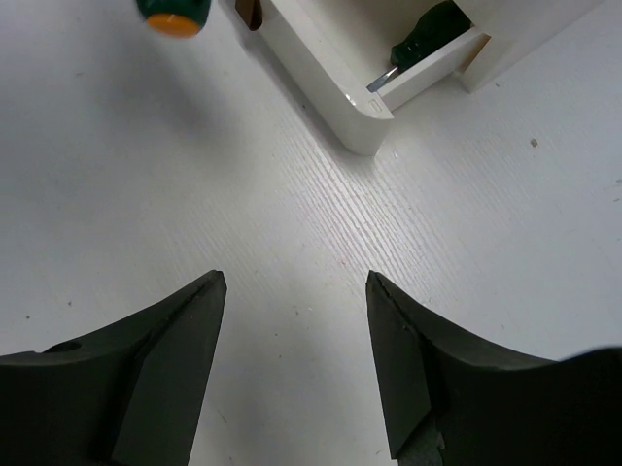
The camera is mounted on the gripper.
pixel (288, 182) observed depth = 11.9 in.
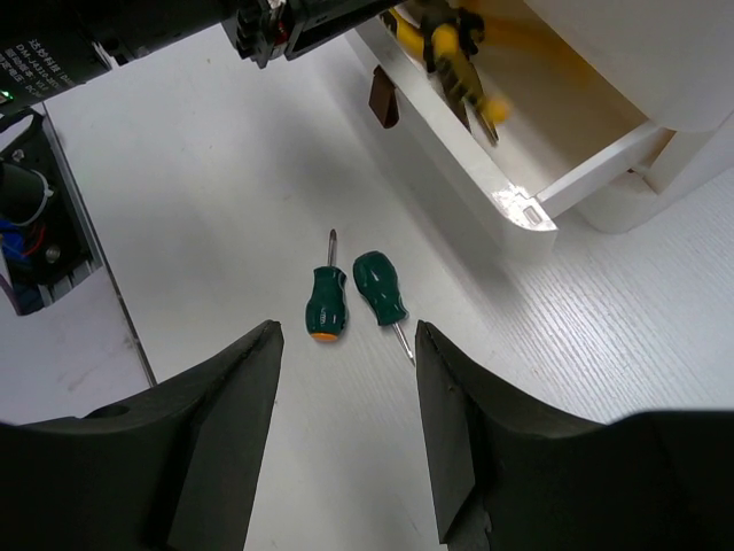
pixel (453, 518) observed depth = 3.6 in.
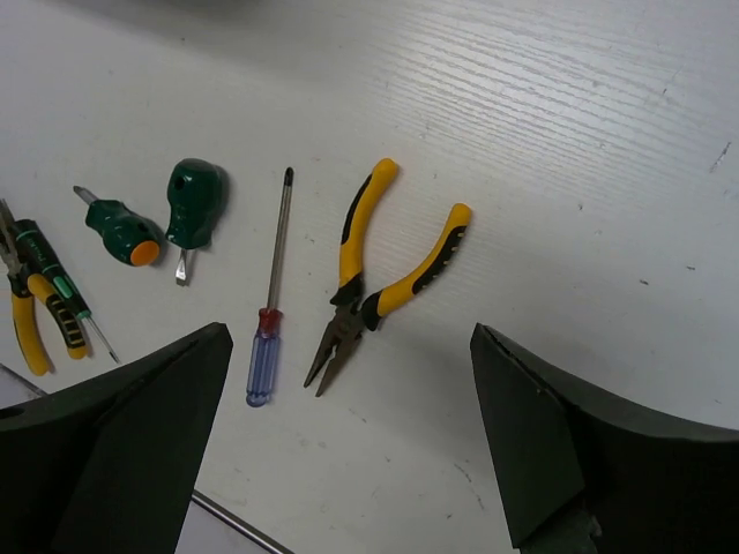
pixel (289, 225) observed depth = 12.0 in.
